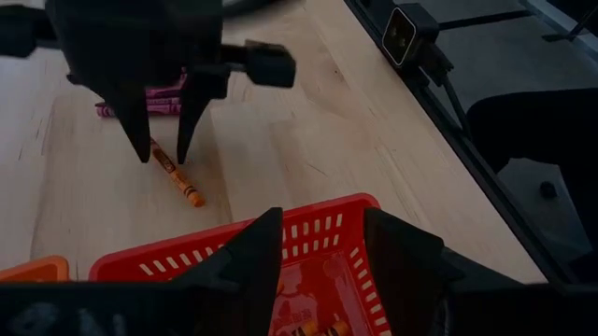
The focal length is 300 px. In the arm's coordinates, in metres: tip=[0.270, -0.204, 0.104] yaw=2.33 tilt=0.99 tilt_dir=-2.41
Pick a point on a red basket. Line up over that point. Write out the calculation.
Red basket: pixel (329, 294)
Going straight down, the gripper lands at: (310, 300)
Error right in the image ~ 0.013 m
Error up in the image ~ 0.004 m
Image right, in the arm's axes = (cos(yaw), sin(yaw)) = (cos(2.33), sin(2.33)) = (-0.688, 0.725)
Image up, in the arm's axes = (-sin(yaw), cos(yaw)) = (-0.725, -0.688)
Move = error right * image right + error up * image up = 0.013 * (-0.688, 0.725) + 0.004 * (-0.725, -0.688) = (-0.012, 0.007) m
New position = tip + move = (0.270, -0.204) + (-0.012, 0.007) = (0.258, -0.197) m
Length of the move = sqrt((-0.012)**2 + 0.007**2) = 0.014 m
Already lined up (within 0.02 m)? 0.014 < 0.02, so yes
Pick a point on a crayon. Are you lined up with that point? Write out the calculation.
Crayon: pixel (185, 187)
Going straight down, the gripper lands at: (310, 300)
Error right in the image ~ -0.096 m
Error up in the image ~ 0.079 m
Image right, in the arm's axes = (cos(yaw), sin(yaw)) = (cos(2.33), sin(2.33)) = (-0.688, 0.725)
Image up, in the arm's axes = (-sin(yaw), cos(yaw)) = (-0.725, -0.688)
Move = error right * image right + error up * image up = -0.096 * (-0.688, 0.725) + 0.079 * (-0.725, -0.688) = (0.009, -0.124) m
New position = tip + move = (0.270, -0.204) + (0.009, -0.124) = (0.279, -0.328) m
Length of the move = sqrt(0.009**2 + (-0.124)**2) = 0.124 m
Lined up (within 0.02 m)? 0.124 >= 0.02, so no
